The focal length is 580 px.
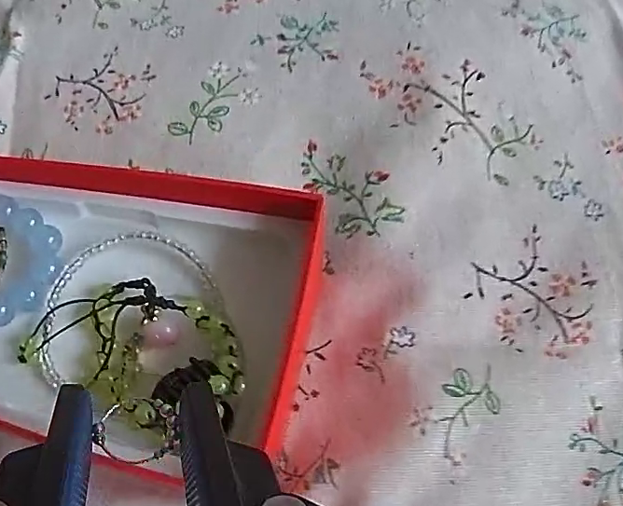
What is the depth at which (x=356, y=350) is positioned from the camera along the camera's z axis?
0.209m

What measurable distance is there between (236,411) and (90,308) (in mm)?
62

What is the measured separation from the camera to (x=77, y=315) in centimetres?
17.9

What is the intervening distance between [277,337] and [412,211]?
0.087m

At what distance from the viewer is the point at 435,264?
0.219 meters

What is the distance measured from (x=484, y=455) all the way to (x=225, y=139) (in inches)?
6.60

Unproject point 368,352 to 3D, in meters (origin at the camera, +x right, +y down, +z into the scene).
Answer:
(0.022, 0.036, 0.207)

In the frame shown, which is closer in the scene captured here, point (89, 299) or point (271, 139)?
point (89, 299)

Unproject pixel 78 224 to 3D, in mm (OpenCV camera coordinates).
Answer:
(-83, -11, 193)

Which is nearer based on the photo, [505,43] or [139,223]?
[139,223]

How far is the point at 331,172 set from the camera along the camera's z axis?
24.2 cm

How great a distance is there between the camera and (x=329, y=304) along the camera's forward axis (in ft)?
0.720

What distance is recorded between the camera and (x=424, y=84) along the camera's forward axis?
0.251 metres

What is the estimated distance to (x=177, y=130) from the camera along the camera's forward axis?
0.822 ft

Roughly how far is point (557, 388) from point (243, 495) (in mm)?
152

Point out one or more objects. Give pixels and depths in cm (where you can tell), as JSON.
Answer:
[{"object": "green bead bracelet", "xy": [222, 327]}, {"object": "open red box", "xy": [101, 173], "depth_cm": 18.4}, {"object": "small dark ornament", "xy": [186, 380]}]

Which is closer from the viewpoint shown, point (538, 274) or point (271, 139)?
point (538, 274)

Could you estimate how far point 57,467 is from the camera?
81 millimetres
